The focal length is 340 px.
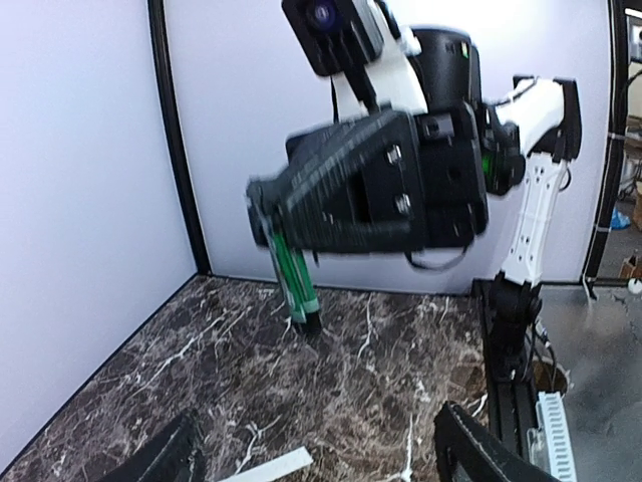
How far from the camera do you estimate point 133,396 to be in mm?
518

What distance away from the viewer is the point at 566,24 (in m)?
0.44

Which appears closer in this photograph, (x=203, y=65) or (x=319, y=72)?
(x=319, y=72)

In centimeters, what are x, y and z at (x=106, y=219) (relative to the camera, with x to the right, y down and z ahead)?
(-43.8, -4.9, 64.1)

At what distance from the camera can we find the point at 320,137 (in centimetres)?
14.1

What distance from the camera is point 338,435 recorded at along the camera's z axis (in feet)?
1.43

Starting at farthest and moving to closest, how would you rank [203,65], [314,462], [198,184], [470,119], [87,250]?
[198,184], [203,65], [87,250], [314,462], [470,119]

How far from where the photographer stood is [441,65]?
0.19 metres

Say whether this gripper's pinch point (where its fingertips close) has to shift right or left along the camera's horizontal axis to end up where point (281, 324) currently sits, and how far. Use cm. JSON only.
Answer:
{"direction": "left", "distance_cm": 6.6}

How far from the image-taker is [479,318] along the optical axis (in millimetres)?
619

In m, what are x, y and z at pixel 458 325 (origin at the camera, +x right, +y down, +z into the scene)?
(0.282, 0.161, 0.612)

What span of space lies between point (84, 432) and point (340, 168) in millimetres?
617

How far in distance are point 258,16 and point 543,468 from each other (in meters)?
0.94

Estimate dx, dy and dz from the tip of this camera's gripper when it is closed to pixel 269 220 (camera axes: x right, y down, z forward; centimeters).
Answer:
(-1.6, -6.1, 1.1)

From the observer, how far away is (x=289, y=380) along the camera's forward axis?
1.782ft

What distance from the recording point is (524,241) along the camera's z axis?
447 mm

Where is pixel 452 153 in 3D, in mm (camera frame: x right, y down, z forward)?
(63, -40, 142)

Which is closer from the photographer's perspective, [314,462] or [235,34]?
[314,462]

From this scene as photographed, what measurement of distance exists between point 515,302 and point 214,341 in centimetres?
55.1

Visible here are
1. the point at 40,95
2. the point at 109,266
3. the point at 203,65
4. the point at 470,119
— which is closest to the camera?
the point at 470,119

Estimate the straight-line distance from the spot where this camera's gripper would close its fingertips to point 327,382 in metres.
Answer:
0.47

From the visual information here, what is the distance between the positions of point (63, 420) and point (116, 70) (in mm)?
720

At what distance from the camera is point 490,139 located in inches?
9.39

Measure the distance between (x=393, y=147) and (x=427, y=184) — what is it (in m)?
0.03

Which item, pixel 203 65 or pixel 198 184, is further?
pixel 198 184

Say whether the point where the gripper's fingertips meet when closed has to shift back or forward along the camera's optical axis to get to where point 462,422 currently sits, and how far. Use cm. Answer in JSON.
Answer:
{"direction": "back", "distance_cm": 2.0}

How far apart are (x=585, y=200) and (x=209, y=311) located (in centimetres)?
87.0
